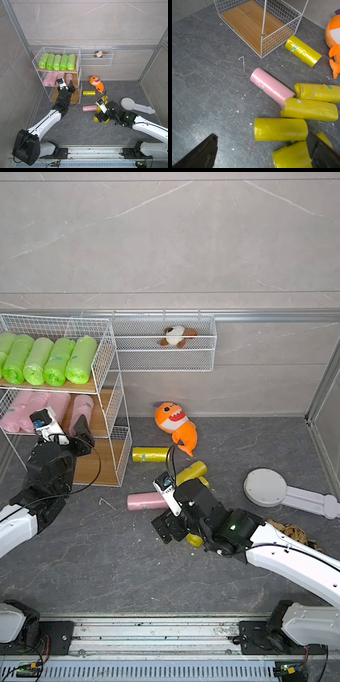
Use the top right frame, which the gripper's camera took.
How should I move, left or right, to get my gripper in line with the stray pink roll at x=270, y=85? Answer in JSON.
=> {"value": "right"}
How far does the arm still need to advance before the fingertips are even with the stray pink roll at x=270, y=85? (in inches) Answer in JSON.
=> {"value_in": 7.1}
